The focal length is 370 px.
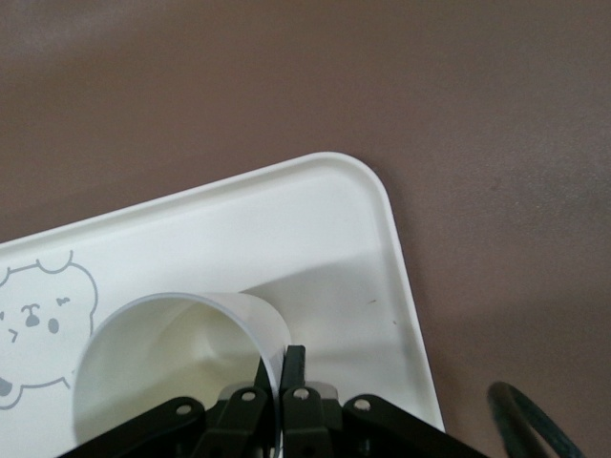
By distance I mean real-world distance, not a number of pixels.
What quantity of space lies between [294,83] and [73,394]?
7.10 inches

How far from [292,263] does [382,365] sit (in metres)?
0.071

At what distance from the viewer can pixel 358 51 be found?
20.1cm

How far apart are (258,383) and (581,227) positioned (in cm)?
16.6

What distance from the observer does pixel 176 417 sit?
4.13 inches

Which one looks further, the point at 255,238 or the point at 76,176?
the point at 76,176

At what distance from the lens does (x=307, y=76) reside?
0.207 meters

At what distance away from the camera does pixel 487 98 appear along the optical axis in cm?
18.7

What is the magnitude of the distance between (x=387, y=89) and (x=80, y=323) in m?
0.231

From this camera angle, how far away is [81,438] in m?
0.140

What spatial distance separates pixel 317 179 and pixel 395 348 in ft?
0.319

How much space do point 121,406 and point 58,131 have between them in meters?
0.185

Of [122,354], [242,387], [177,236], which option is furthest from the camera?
[177,236]

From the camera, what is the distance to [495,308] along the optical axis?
18.3cm

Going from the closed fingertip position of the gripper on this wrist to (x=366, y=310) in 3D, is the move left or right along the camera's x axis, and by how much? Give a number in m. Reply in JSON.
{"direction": "right", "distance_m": 0.041}

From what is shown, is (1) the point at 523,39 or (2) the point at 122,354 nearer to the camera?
(2) the point at 122,354

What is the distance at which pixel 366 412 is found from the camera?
106 mm

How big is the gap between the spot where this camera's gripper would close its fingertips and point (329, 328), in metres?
0.040

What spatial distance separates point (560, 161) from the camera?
179mm

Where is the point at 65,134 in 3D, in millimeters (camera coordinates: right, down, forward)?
(-158, -63, 239)

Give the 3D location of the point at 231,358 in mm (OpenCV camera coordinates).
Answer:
(-42, 71, 204)

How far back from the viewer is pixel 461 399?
0.605 ft

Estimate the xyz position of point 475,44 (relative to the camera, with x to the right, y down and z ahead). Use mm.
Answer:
(87, -96, 189)

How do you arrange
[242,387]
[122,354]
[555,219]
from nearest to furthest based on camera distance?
[242,387]
[122,354]
[555,219]

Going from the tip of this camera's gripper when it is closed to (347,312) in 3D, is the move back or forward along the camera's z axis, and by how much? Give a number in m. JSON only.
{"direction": "forward", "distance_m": 0.031}

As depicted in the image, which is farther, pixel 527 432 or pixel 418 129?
pixel 418 129

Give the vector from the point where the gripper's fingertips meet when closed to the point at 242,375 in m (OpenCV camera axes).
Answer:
(-0.025, 0.020, 0.040)
